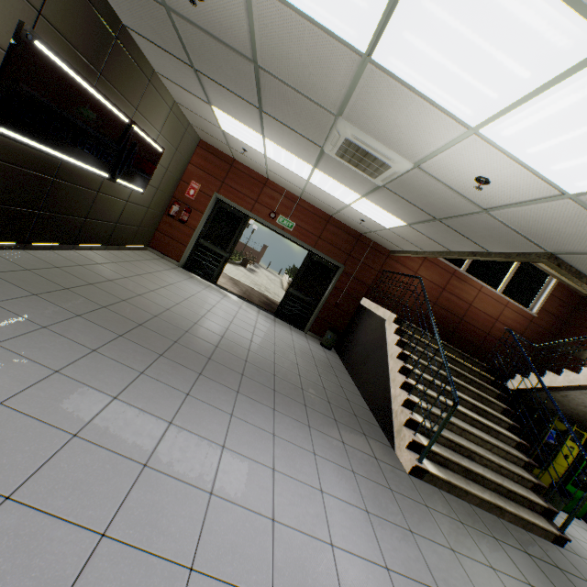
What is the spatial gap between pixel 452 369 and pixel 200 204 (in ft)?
23.8

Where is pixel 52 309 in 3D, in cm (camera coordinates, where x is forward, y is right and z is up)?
(316, -259, -17)

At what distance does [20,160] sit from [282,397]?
429 cm

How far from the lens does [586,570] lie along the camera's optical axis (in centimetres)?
394

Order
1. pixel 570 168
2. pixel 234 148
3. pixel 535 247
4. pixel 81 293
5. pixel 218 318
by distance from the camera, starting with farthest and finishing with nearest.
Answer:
pixel 234 148, pixel 218 318, pixel 81 293, pixel 535 247, pixel 570 168

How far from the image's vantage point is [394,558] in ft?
7.91

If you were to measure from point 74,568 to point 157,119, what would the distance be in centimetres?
635

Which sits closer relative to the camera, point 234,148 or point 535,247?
point 535,247

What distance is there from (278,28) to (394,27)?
1051mm

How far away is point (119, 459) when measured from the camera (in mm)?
1962

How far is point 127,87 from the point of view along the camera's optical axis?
4418 millimetres

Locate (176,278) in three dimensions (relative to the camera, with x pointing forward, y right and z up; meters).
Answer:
(6.92, -2.76, 0.36)

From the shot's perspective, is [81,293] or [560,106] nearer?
[560,106]

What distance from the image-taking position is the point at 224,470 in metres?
2.33

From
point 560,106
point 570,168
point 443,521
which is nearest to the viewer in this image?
point 560,106

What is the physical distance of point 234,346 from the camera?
191 inches

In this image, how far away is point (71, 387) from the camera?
91.1 inches

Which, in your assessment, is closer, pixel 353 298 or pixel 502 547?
pixel 502 547

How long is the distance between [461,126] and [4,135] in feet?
14.5

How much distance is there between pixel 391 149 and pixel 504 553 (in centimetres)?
470

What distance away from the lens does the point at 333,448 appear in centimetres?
349

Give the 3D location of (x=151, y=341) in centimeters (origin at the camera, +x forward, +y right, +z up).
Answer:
(362, -175, -59)

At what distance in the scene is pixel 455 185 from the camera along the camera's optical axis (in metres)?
3.22
